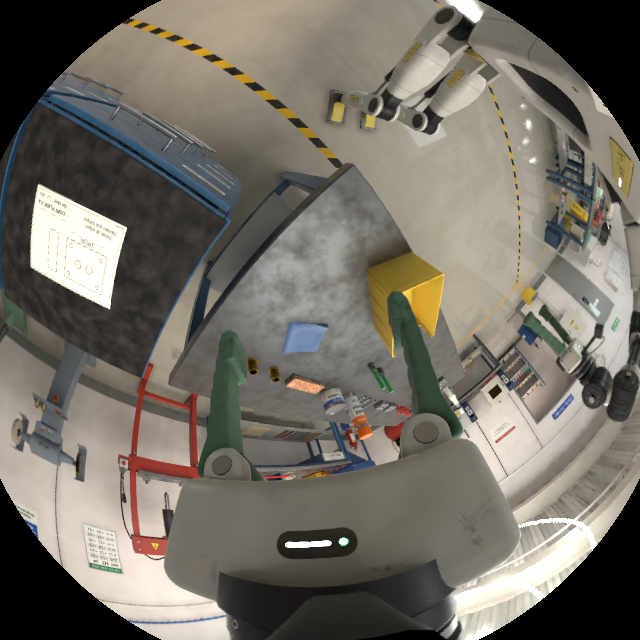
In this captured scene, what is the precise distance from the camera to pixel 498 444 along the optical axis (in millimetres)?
2539

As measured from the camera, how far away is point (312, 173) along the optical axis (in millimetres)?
1016

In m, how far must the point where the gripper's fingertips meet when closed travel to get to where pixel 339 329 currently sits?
0.455

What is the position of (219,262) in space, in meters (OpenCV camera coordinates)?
(-0.514, -0.294, 0.993)

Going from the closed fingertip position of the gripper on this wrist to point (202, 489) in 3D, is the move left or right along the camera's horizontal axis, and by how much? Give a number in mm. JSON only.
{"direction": "left", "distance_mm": 31}

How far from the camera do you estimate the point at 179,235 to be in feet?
1.023

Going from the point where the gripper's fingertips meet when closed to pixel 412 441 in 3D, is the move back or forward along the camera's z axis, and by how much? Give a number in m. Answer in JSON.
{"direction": "back", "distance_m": 0.117}

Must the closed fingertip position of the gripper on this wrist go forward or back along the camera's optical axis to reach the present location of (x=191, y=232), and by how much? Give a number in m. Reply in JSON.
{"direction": "forward", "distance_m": 0.141}

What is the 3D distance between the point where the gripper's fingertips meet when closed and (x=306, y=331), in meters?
0.410

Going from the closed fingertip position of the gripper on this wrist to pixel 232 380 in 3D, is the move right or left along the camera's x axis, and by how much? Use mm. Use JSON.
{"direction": "left", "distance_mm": 51}

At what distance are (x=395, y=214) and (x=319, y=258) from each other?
1189 mm

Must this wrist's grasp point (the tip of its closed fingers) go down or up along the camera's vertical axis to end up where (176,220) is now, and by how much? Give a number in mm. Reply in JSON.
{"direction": "up", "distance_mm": 182}

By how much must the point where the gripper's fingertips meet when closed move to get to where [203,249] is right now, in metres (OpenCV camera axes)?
(-0.212, -0.138, 0.170)

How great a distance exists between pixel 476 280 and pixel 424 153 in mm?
1765

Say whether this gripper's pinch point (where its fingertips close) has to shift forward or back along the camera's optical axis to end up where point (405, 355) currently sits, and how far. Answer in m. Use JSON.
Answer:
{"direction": "back", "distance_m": 0.053}

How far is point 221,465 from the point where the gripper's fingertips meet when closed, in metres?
0.128

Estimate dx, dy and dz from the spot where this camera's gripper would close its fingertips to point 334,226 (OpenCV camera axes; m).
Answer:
(0.036, -0.199, 0.239)

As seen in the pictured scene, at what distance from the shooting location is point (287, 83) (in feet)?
2.002

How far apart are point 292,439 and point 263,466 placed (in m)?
1.293

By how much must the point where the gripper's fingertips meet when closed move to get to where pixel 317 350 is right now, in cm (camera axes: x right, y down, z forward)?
(-0.2, 8.8, 48.3)
